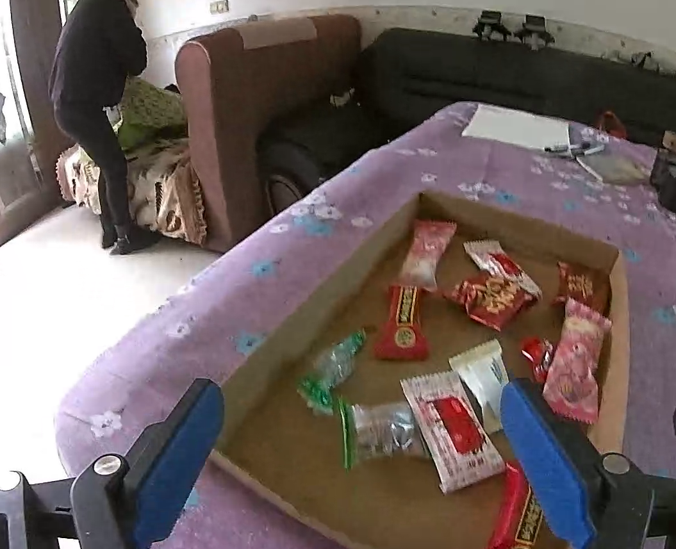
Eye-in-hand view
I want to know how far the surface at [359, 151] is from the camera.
roughly 146.4 cm

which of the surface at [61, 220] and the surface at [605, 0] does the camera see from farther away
the surface at [61, 220]

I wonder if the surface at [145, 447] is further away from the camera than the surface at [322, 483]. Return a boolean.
false

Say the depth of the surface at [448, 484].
roughly 17.7 cm

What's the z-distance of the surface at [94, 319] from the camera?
roughly 137.3 cm

